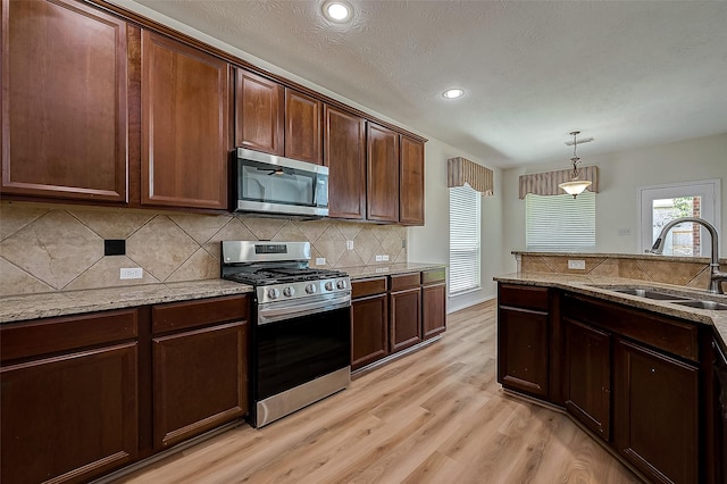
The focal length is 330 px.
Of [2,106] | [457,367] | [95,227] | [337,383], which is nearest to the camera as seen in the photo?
[2,106]

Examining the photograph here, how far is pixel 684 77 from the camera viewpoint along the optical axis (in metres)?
3.01

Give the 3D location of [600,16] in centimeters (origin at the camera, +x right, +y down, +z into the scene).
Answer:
(156, -149, 217)

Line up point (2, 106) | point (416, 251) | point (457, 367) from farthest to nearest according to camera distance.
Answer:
point (416, 251) > point (457, 367) > point (2, 106)

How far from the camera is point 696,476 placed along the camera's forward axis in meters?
1.39

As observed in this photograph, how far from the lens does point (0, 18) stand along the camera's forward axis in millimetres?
1503

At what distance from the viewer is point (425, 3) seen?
2.05 m

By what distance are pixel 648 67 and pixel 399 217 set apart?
2542 millimetres

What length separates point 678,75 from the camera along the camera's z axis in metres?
2.96

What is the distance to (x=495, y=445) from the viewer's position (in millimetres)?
2004

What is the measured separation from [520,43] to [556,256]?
179 centimetres

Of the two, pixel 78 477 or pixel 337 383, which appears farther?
pixel 337 383

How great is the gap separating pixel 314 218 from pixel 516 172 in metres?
5.27

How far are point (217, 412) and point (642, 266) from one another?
10.3ft

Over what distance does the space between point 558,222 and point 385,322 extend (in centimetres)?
461

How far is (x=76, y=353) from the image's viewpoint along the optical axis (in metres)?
1.53

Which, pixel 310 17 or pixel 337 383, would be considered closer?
pixel 310 17

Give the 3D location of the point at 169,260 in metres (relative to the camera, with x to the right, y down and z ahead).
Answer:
(-1.36, 0.13, 2.31)

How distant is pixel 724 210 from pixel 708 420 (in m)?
4.91

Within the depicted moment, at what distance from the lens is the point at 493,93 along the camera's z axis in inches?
131

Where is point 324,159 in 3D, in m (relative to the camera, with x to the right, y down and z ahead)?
(-0.35, -0.73, 2.91)

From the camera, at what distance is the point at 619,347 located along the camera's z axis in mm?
1803

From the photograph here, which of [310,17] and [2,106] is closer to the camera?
[2,106]
